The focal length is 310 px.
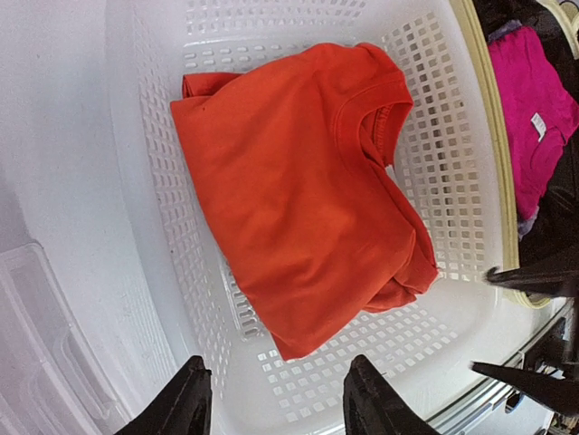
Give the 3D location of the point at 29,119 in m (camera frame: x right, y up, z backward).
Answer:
(-0.220, 0.081, -0.198)

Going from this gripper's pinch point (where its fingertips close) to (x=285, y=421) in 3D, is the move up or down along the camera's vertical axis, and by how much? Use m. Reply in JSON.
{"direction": "down", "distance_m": 0.079}

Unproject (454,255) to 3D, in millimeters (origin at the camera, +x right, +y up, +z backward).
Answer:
(160, -39, -256)

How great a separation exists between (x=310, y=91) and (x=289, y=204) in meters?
0.096

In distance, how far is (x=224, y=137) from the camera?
0.680ft

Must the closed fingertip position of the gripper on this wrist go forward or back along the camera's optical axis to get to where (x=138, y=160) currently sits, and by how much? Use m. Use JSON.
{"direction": "forward", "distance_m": 0.045}

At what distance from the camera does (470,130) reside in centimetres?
21.7

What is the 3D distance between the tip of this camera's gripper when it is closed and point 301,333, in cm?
12.7

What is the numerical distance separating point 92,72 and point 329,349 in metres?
0.304

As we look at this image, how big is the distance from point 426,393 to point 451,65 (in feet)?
1.306

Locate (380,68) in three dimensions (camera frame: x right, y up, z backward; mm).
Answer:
(89, 131, -251)

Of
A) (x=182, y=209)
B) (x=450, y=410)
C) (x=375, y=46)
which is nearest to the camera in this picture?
(x=182, y=209)

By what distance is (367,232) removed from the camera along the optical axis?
222 millimetres

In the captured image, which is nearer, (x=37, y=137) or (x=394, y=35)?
(x=37, y=137)

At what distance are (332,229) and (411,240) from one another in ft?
0.208

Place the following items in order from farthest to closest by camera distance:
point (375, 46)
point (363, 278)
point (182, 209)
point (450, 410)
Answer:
point (450, 410), point (375, 46), point (363, 278), point (182, 209)

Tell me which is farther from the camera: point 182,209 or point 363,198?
point 363,198

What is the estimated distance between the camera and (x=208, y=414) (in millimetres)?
86

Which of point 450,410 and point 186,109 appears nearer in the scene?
point 186,109

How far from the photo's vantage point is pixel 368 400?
0.070 m

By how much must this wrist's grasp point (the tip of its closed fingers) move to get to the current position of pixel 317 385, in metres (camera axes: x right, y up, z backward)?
(0.025, -0.067, -0.099)

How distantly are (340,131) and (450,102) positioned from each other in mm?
102

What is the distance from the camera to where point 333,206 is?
22.6 centimetres

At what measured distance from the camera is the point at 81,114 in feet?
0.702

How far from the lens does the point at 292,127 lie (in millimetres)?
226

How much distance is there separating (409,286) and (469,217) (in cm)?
8.0

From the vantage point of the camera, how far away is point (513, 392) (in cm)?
42.0
